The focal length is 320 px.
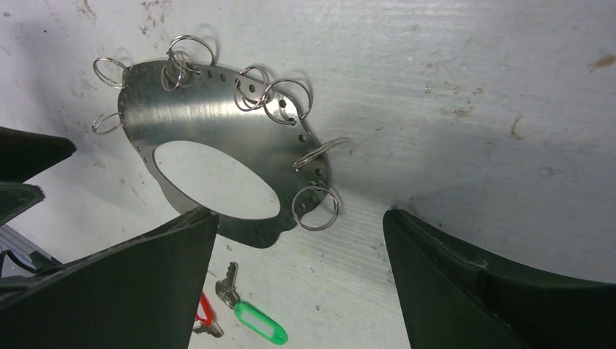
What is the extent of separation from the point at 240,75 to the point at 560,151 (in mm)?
142

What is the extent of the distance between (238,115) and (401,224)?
105 mm

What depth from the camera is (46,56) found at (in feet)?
0.84

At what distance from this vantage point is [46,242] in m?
0.48

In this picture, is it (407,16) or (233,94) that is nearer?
(407,16)

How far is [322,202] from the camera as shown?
17.1cm

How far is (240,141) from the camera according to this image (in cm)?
18.3

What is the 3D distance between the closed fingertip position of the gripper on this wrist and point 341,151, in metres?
0.04

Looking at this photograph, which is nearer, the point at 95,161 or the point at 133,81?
the point at 133,81

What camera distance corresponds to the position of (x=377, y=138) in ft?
0.46

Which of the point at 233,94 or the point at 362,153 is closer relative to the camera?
the point at 362,153

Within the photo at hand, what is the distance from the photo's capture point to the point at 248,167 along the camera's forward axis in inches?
7.42

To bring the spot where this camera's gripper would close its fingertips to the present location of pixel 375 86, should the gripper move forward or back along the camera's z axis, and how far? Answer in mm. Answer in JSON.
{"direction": "back", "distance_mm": 18}

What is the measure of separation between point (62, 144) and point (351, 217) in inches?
10.12

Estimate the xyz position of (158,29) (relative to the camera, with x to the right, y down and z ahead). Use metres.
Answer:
(-0.085, -0.084, 0.182)

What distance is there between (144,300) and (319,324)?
0.512 ft

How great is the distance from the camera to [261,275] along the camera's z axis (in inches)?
8.89

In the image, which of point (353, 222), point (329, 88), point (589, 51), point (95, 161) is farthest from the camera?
point (95, 161)

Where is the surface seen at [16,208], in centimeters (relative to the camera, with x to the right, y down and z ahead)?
(-19.3, 2.3, 20.8)

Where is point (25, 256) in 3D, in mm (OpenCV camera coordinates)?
(-473, 139, 526)

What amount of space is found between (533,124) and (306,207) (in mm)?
111

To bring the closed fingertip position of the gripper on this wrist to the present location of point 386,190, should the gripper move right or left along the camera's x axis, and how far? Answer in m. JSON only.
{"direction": "right", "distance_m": 0.041}

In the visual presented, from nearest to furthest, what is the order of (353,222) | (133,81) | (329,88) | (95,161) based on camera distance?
(329,88)
(353,222)
(133,81)
(95,161)

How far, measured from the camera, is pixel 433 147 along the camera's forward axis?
0.424ft

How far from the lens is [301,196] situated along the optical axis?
0.577 feet

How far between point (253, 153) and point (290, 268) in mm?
80

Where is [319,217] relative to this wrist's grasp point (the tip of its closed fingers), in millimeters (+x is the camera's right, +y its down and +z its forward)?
(11, 6, 26)
